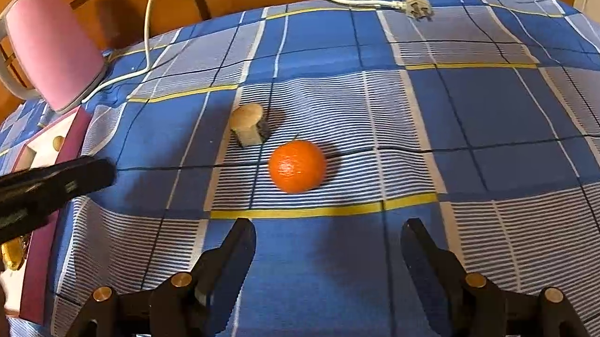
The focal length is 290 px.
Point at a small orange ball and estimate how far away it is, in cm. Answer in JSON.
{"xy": [299, 162], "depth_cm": 18.2}
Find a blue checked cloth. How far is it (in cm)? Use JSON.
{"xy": [503, 122], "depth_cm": 21.7}
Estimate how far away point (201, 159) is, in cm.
23.6
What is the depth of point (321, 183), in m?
0.204
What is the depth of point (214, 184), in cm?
21.7
